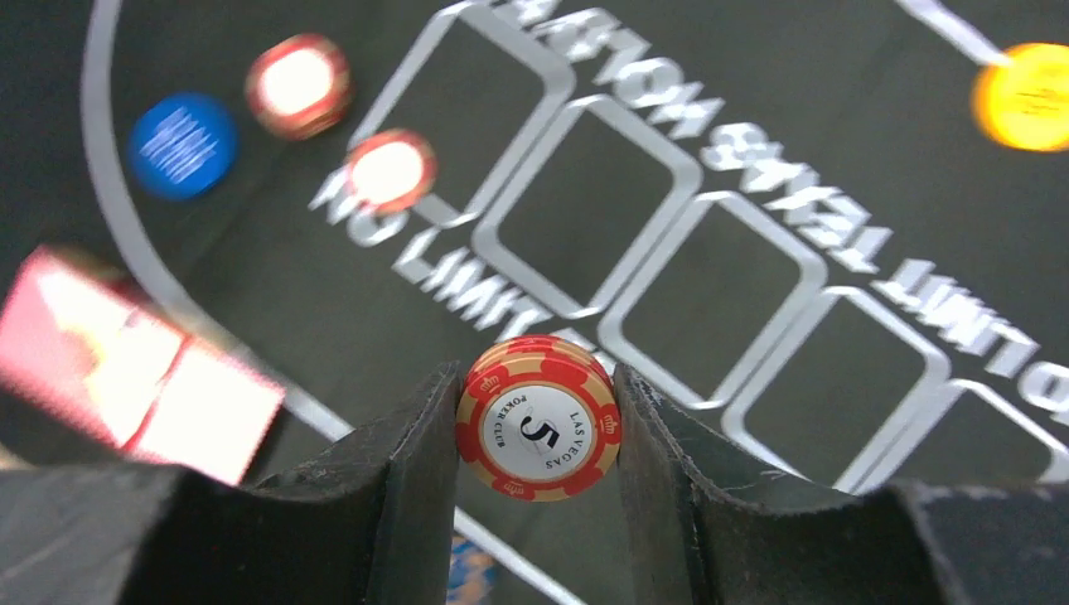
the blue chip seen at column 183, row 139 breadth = 2.3 inches
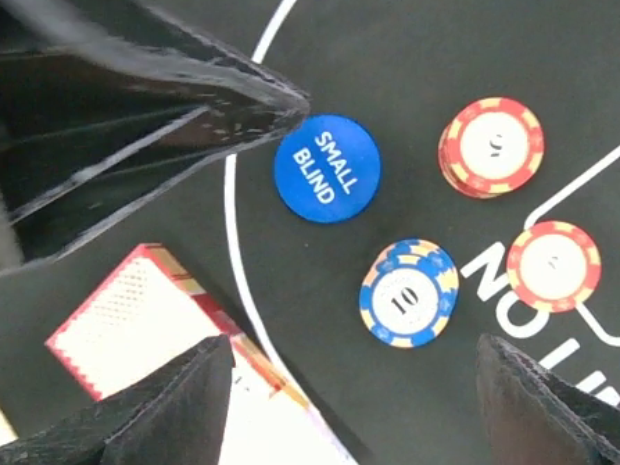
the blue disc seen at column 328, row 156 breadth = 1.9 inches
